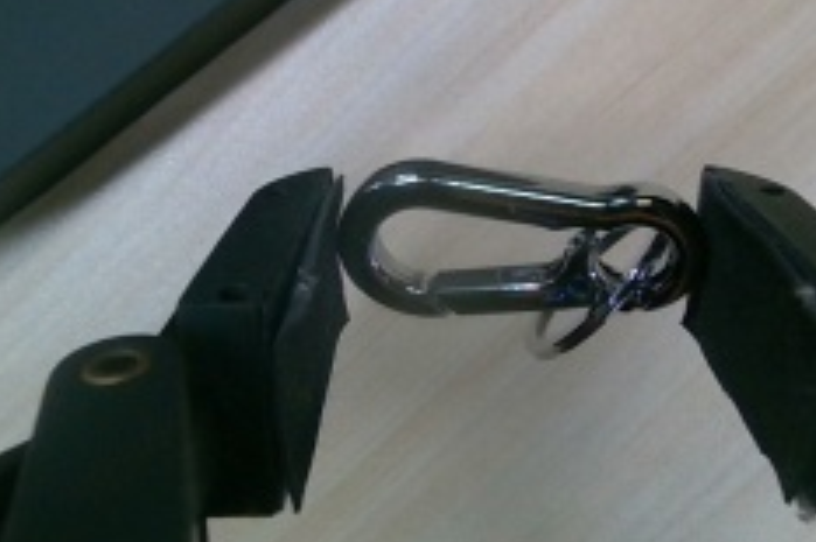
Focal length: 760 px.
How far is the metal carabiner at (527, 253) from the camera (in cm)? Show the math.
True size ~ 4.6 cm
Edges: (340, 232), (698, 273)
Size in the image = sqrt((698 - 340)**2 + (273 - 232)**2) = 360 px
Distance from the camera = focal length * true size / size in the image = 760 * 4.6 / 360 = 9.7 cm
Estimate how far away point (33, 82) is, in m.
0.162
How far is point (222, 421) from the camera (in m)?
0.073
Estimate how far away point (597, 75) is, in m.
0.174
